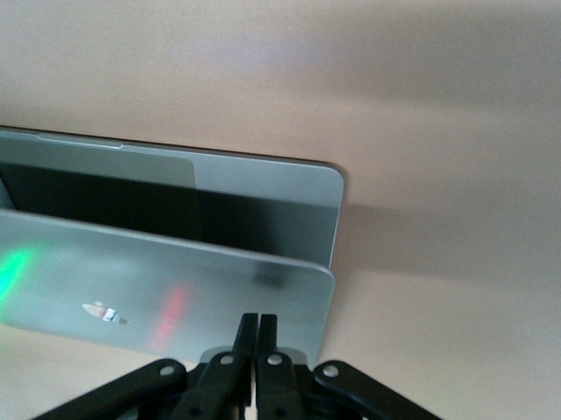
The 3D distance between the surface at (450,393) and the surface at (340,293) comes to 145mm.
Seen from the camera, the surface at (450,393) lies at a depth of 281mm.
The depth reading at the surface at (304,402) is 105mm.
